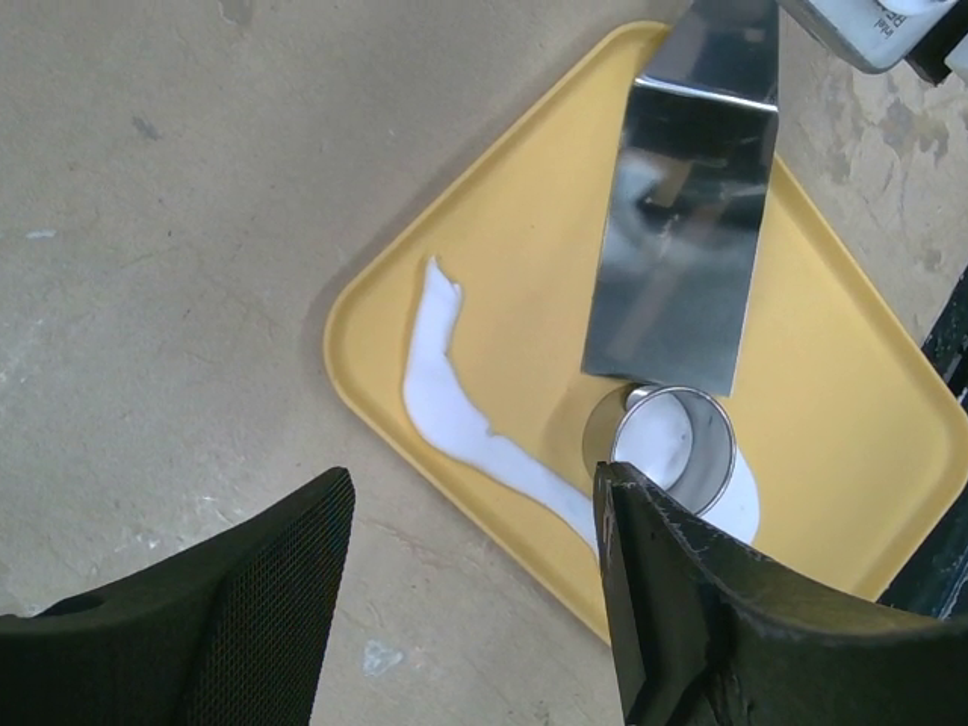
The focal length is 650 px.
With respect to the gripper, is the yellow tray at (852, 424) located on the left or on the right?
Answer: Right.
